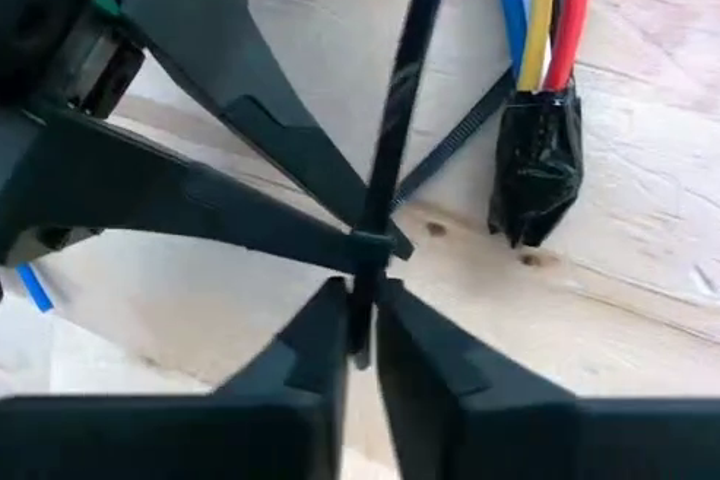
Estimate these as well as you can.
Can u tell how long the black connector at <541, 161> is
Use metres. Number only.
0.041
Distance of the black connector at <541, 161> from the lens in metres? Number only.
0.121
